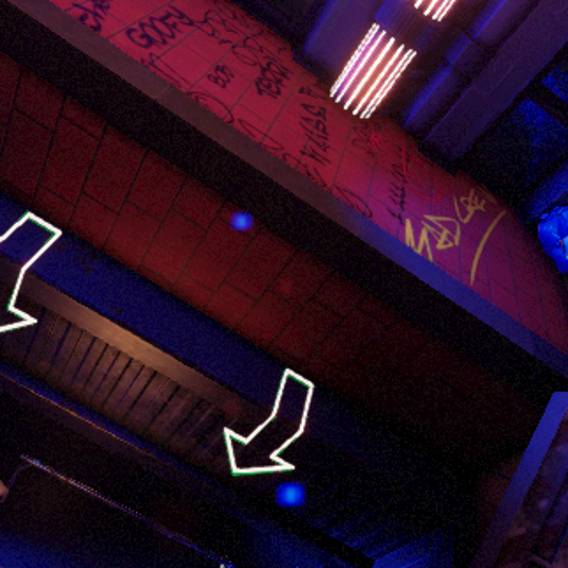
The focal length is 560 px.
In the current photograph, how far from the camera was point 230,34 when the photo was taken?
8.42 metres

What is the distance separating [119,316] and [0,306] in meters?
1.77

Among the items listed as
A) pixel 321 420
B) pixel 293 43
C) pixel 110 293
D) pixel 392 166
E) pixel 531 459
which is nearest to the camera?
pixel 531 459

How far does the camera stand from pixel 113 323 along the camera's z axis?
21.7ft

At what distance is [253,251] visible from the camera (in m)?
6.79

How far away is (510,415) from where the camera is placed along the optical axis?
24.4 ft

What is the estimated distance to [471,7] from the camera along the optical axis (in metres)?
8.82

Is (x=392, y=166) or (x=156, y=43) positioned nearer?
(x=156, y=43)

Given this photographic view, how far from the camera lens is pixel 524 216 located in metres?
10.1

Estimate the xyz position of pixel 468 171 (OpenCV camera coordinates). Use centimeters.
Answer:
(316, -188, 1012)

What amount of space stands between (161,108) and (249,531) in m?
7.78

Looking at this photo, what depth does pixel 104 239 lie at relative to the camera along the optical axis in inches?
281

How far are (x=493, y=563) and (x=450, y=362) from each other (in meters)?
2.37

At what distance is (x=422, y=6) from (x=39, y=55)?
16.5ft

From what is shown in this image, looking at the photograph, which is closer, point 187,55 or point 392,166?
point 187,55

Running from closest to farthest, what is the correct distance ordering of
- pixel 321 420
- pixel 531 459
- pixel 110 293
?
pixel 531 459 → pixel 110 293 → pixel 321 420

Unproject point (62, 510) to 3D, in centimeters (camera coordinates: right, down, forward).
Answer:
(-465, 477, 1123)

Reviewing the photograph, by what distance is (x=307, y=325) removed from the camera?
23.8ft

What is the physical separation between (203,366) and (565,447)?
13.8ft

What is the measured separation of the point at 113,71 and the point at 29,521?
34.0ft

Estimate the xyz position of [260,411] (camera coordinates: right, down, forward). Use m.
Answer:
(-0.31, 1.63, 6.98)

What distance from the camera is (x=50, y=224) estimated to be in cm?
703

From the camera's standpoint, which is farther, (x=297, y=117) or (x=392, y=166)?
(x=392, y=166)
